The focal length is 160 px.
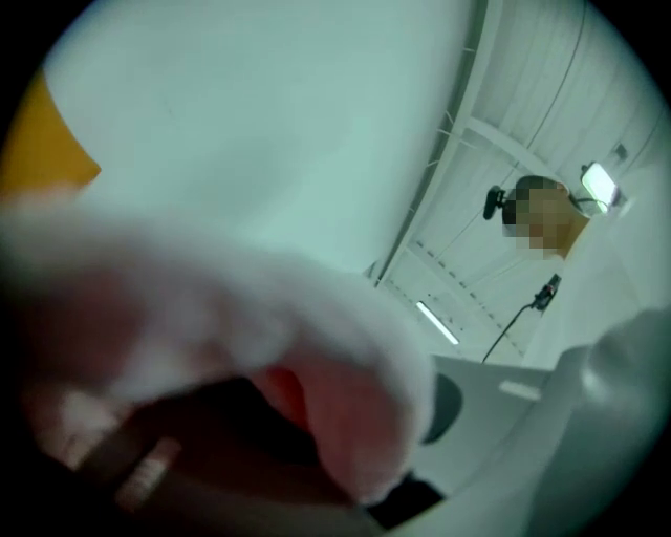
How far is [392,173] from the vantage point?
47.99 inches

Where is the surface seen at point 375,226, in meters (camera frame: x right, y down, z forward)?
(0.400, -0.490, 1.780)

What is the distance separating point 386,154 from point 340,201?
1.655 ft

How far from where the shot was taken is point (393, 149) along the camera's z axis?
3.248 ft

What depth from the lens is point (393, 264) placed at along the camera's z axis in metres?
3.462

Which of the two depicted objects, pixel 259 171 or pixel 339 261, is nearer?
pixel 259 171

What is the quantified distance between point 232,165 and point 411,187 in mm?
1848

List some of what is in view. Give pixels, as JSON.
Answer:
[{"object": "fabric", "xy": [210, 314]}]

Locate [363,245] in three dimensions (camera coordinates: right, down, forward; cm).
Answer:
(27.3, -27.7, 194.7)

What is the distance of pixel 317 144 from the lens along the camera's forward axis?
2.054 feet

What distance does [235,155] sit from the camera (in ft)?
1.431

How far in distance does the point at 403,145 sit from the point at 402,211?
1087 mm

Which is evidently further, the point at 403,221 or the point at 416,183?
the point at 403,221

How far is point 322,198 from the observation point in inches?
36.10

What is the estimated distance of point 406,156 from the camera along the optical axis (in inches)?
45.56

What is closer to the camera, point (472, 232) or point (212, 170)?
point (212, 170)

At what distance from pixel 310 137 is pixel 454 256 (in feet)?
8.133

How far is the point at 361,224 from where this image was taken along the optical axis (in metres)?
1.523
